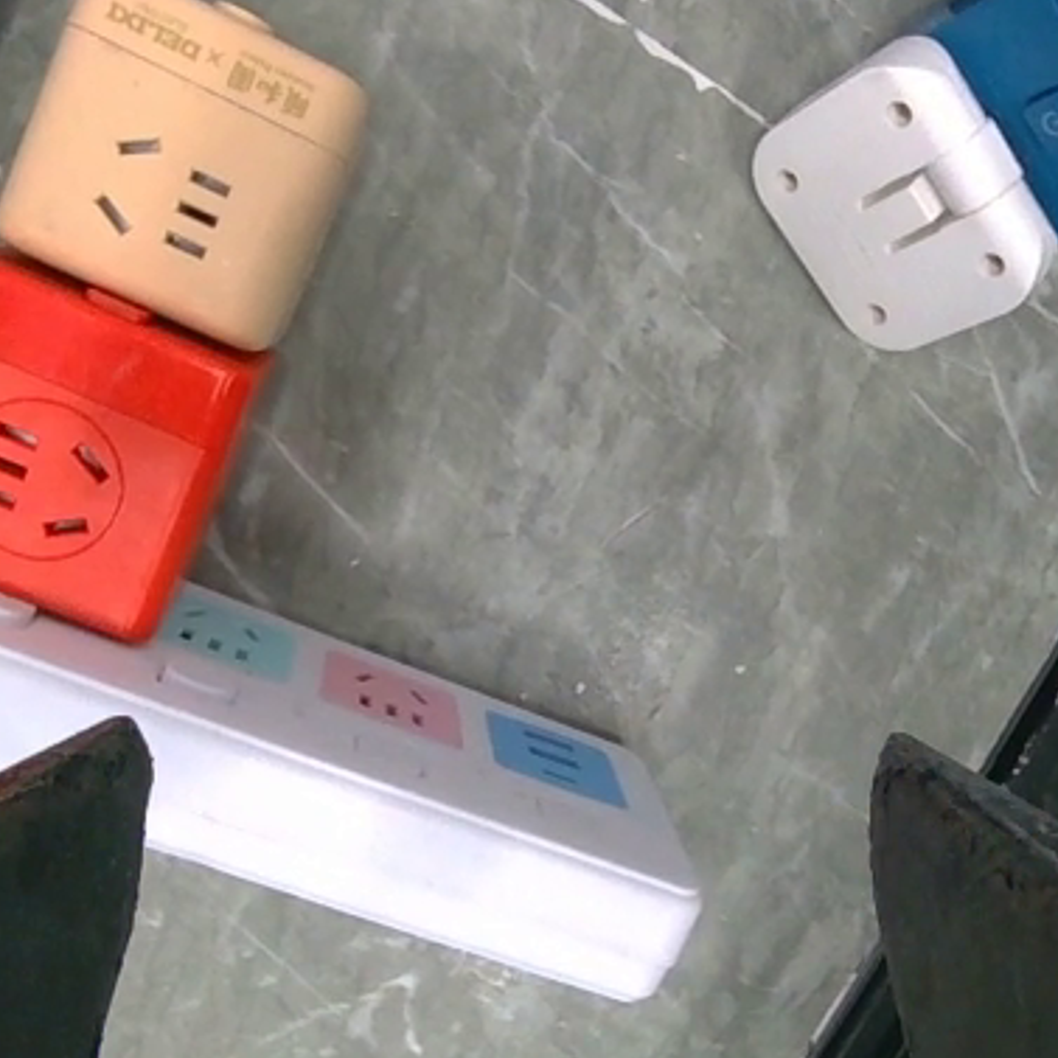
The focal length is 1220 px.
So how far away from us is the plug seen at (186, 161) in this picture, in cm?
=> 23.1 cm.
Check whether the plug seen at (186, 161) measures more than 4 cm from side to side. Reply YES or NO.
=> YES
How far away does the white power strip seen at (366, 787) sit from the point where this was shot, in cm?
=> 23.8 cm.
